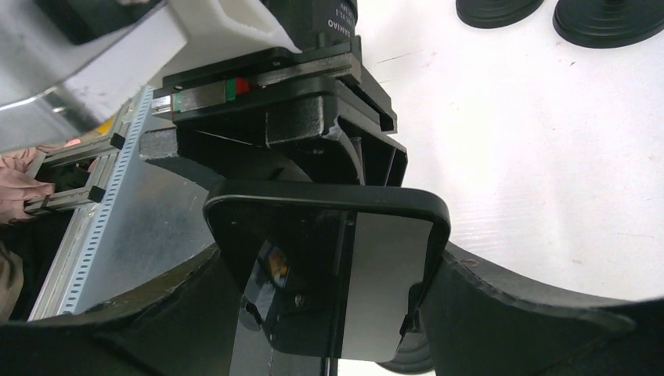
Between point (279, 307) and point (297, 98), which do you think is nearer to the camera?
point (297, 98)

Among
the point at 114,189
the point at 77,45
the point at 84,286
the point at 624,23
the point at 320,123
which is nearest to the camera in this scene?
the point at 77,45

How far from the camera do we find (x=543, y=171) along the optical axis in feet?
1.132

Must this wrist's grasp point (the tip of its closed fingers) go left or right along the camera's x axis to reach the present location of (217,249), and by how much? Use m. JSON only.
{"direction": "left", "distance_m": 0.037}

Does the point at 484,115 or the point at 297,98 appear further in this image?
the point at 484,115

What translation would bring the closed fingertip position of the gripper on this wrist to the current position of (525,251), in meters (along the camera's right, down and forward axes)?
(0.186, 0.040, 0.172)

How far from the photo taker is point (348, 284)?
0.410ft

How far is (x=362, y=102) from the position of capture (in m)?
0.132

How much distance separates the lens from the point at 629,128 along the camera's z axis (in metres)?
0.331

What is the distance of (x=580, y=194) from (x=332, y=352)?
301 millimetres

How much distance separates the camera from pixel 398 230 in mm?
104

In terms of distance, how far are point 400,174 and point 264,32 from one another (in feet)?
0.366

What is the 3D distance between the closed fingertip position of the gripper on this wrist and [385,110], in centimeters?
6.6

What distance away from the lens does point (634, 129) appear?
0.329 metres

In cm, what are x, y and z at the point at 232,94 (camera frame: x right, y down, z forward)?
(-3.2, -3.1, 10.8)

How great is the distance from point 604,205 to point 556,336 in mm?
323

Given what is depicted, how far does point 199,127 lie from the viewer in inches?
4.74

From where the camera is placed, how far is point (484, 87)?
0.417 metres

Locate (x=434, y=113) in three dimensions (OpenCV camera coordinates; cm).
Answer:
(12.9, -9.7, 42.8)

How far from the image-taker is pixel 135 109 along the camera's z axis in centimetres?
77.0

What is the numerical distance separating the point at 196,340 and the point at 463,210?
33.2 centimetres

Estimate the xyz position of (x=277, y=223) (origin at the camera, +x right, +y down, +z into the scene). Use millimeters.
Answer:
(-17, 10, 106)

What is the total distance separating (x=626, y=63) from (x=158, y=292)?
48.2 cm

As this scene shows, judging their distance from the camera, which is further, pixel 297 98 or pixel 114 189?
pixel 114 189

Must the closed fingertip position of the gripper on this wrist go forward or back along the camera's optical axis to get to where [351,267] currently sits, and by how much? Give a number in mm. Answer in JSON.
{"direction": "back", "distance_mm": 31}

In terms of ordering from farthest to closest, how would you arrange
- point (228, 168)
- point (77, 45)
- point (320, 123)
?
point (228, 168) > point (320, 123) > point (77, 45)

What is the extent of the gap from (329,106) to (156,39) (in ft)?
0.152
